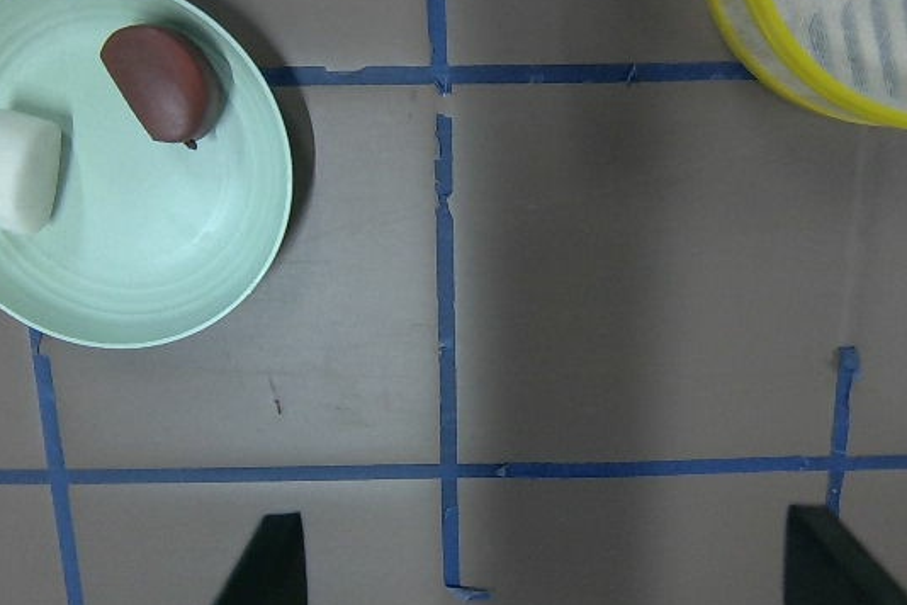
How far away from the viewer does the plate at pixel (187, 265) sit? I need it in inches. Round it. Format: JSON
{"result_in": 18}

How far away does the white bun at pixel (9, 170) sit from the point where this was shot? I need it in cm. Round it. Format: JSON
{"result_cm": 40}

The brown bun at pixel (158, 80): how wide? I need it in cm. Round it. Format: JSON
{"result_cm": 4}

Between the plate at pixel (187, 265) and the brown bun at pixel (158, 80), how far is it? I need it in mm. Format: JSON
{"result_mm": 110}

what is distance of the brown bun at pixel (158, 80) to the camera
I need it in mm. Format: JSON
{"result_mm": 392}

